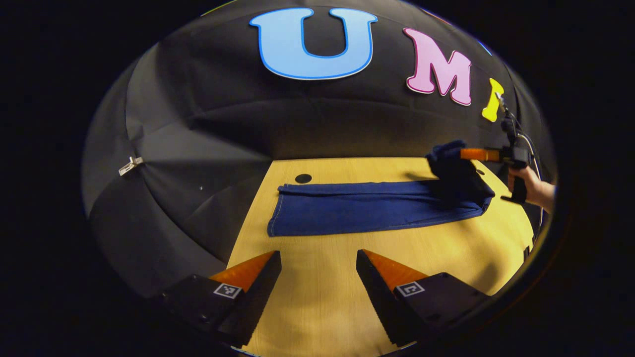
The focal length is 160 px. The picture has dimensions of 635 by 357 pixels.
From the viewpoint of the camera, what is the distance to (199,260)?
1.171ft

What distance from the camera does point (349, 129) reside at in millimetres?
484

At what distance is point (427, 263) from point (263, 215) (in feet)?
1.33

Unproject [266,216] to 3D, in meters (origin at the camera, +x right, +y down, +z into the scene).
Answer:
(-0.139, 0.099, 0.382)

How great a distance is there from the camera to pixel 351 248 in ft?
0.95

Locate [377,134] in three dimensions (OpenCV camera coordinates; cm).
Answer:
(19.2, -18.2, 50.1)

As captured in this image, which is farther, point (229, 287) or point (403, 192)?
point (403, 192)

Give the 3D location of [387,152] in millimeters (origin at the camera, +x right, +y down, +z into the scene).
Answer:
(256, -127, 578)

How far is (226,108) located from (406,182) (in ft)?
2.05

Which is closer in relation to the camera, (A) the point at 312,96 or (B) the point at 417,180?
(A) the point at 312,96

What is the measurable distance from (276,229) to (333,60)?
48.6 centimetres

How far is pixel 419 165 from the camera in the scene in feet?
1.83

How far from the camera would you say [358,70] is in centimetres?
30.8

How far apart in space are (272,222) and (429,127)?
24.37 inches

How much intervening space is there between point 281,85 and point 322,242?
44.5 cm

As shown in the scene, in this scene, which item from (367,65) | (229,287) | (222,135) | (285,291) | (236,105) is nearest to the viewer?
(229,287)

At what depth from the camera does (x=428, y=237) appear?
0.28m

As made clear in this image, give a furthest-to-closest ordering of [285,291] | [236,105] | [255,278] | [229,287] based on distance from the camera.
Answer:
[236,105]
[285,291]
[255,278]
[229,287]

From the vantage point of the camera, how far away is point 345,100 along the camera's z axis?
0.39 meters

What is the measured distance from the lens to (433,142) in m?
0.51

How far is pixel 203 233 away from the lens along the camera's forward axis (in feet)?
1.52

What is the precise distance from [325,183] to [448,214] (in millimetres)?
392

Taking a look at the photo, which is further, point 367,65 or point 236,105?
point 236,105
